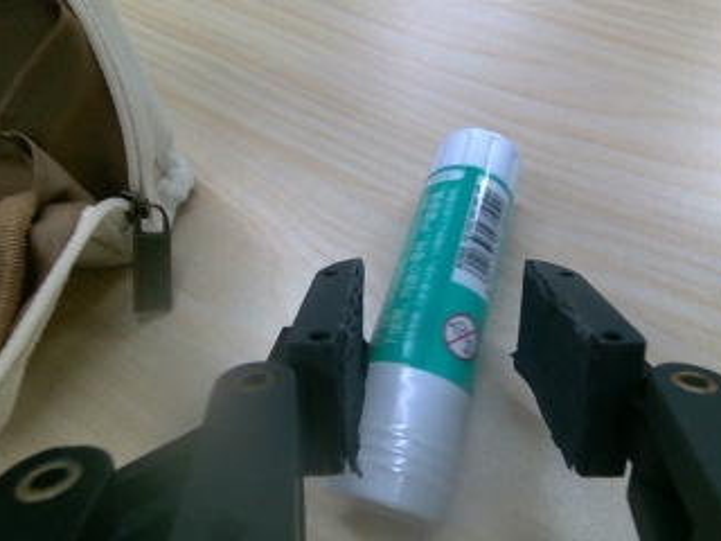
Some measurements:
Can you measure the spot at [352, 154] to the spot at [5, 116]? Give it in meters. Approx. 0.094 meters.
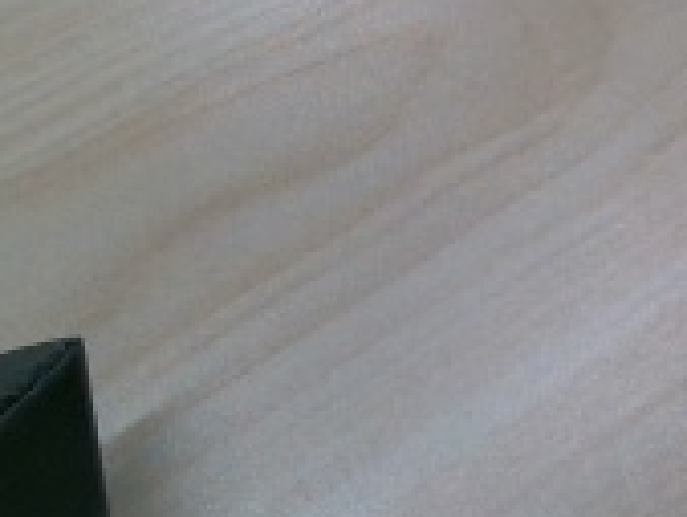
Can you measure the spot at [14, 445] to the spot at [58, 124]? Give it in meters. Approx. 0.070 meters.
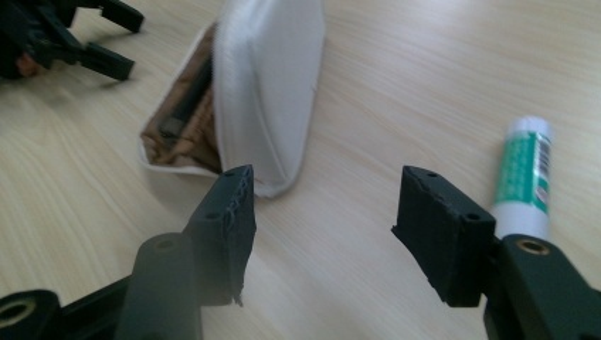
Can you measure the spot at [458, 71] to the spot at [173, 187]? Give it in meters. Approx. 0.255 meters.
